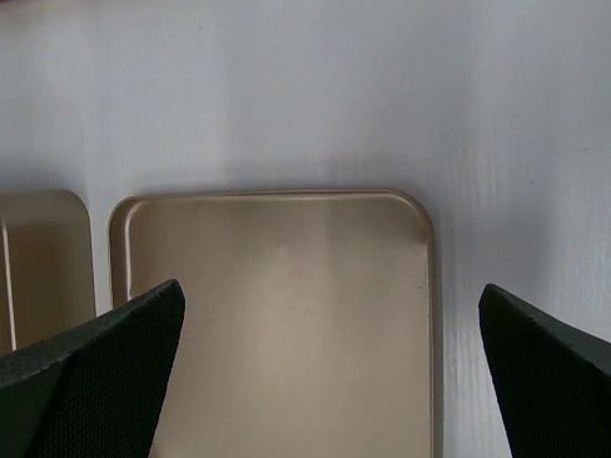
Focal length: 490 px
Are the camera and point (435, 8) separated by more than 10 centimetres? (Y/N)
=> Y
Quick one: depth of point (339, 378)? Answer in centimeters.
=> 24.2 centimetres or so.
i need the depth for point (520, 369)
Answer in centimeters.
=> That's 11.5 centimetres.
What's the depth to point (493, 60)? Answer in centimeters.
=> 19.9 centimetres, roughly.
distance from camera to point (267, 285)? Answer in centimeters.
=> Looks like 25.7 centimetres.
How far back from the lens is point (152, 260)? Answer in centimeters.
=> 28.9 centimetres.
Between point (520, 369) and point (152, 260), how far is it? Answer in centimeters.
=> 22.5 centimetres
